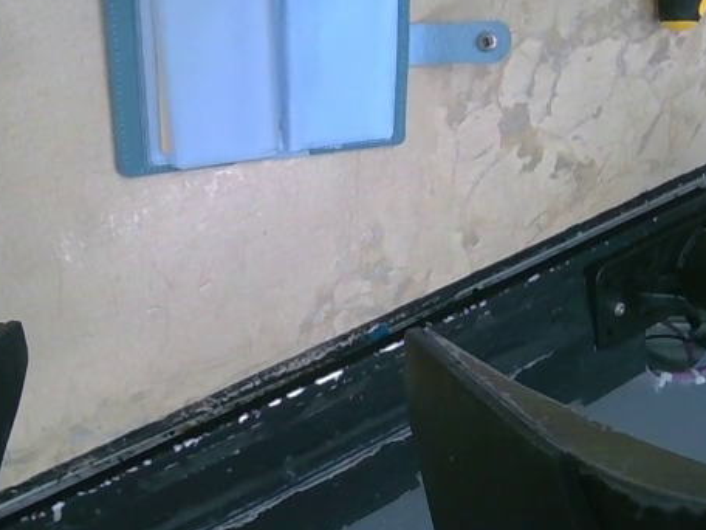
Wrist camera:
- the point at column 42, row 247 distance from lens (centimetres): 29
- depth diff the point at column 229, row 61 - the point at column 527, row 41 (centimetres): -10
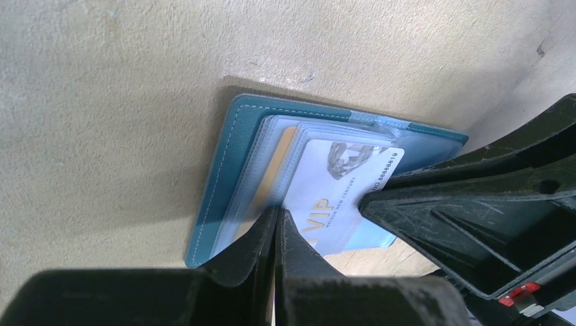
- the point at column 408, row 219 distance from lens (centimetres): 15
